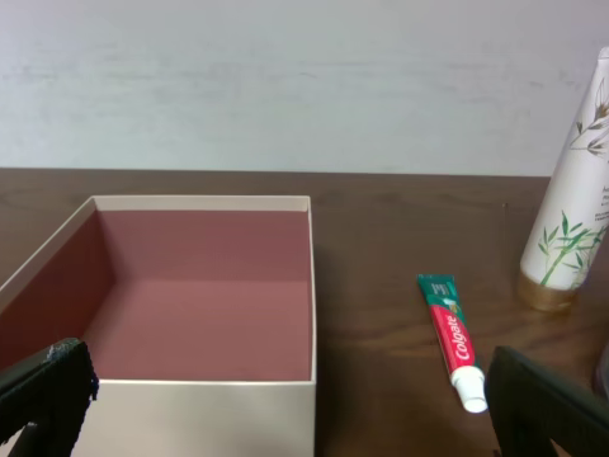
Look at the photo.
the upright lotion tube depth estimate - 291 millimetres
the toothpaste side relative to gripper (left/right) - Right
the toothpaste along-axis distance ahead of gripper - 173 millimetres
